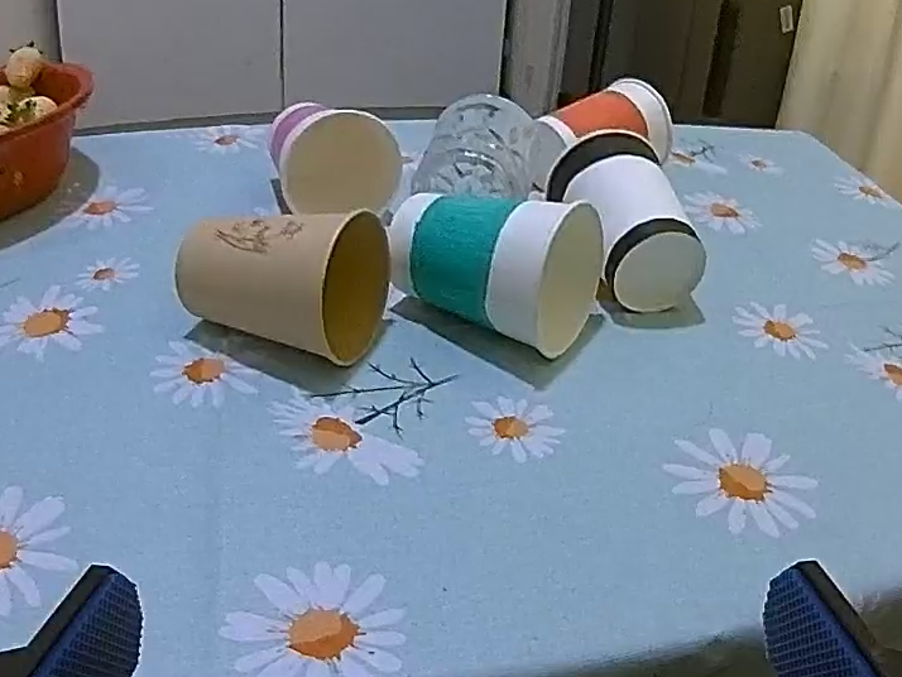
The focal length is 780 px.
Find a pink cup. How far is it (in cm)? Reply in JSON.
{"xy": [335, 155], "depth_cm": 44.0}
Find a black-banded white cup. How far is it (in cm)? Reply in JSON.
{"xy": [634, 230], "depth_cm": 38.7}
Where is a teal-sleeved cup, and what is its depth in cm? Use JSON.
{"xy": [495, 273], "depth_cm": 34.8}
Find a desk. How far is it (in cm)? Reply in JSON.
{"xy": [581, 522], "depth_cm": 29.3}
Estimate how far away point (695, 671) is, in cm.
25.3
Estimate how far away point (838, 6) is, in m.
1.153
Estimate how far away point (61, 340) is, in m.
0.360
